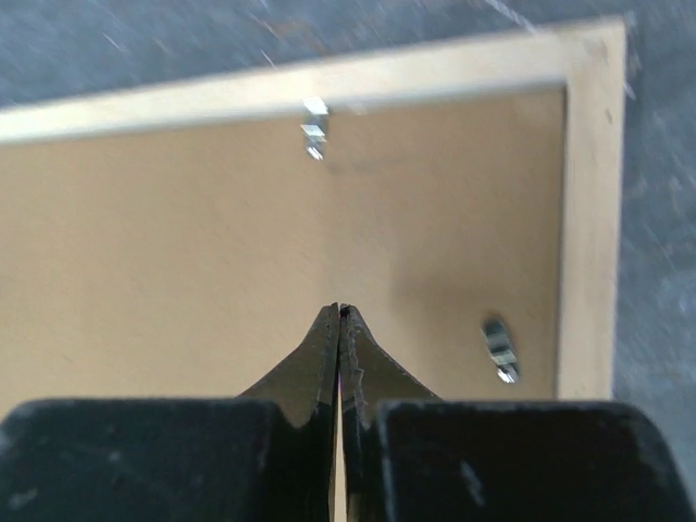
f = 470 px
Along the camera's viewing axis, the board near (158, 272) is 22 cm out.
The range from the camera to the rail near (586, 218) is 14 cm.
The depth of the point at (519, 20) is 17 cm.
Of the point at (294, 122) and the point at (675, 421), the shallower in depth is the point at (675, 421).
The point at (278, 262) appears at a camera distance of 20 cm.
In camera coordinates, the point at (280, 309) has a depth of 20 cm.
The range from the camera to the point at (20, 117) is 24 cm.
